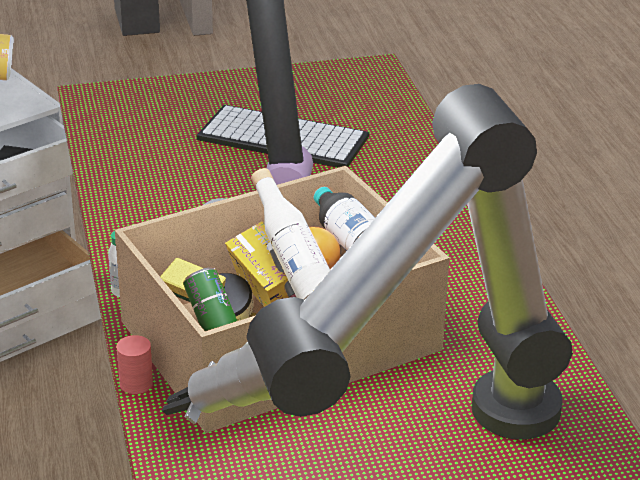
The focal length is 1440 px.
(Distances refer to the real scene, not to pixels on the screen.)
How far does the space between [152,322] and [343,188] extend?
412 mm

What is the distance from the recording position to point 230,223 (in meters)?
2.244

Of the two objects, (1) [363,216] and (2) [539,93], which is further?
(2) [539,93]

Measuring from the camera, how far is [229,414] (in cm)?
203.2

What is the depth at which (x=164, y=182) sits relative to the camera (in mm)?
2595

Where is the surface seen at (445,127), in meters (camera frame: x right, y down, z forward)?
(0.156, -0.140, 1.791)

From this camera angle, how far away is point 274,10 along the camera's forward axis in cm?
220.1

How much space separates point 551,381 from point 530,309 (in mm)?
196

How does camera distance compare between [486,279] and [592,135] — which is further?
[592,135]

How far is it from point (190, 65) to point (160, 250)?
2307mm

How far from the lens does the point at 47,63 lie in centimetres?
443.3

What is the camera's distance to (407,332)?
2135 millimetres

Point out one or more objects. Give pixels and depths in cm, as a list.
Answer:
- keyboard [314, 136]: 270.9 cm

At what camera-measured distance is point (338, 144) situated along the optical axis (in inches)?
105.69

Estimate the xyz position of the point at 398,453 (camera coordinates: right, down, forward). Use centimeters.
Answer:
(10.9, 29.6, 199.8)

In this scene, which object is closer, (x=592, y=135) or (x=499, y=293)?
(x=499, y=293)

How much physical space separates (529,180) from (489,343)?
1.937 meters

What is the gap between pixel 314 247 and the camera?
207.1 cm
